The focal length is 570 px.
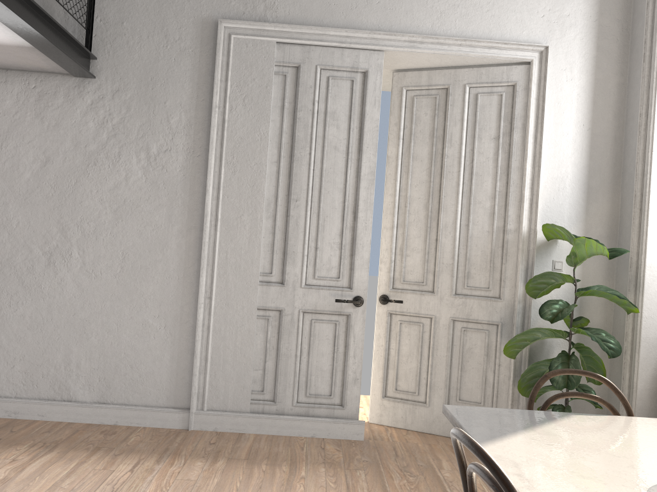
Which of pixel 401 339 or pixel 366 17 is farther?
pixel 401 339

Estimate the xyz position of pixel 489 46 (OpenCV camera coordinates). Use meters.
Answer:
(1.17, -1.48, 4.11)

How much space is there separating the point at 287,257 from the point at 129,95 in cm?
162

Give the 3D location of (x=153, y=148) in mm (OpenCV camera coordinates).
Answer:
(-1255, -730, 4069)

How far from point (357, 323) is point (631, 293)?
1882 mm

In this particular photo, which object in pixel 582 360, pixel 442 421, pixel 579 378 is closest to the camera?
pixel 579 378

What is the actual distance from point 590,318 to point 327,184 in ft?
7.05

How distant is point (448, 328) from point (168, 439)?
7.04 ft

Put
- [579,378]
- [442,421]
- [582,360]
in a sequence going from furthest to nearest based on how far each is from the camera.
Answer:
1. [442,421]
2. [582,360]
3. [579,378]

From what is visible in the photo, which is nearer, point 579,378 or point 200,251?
point 579,378

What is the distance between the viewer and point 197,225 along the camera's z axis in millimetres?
4074

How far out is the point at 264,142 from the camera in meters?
4.09

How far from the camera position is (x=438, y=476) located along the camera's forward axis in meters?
3.48

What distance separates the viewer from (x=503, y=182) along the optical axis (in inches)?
166

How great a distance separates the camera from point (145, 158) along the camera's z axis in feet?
13.3

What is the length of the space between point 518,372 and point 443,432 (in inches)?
28.7

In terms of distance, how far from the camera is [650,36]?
12.7 feet

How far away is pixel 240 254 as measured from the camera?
13.4 ft

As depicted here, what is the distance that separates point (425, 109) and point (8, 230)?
3201 mm

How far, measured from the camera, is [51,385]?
4.04 metres

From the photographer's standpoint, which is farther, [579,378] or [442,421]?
[442,421]

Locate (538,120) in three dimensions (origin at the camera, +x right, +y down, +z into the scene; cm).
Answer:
(152, -95, 412)

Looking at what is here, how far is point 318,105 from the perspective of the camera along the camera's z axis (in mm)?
4139
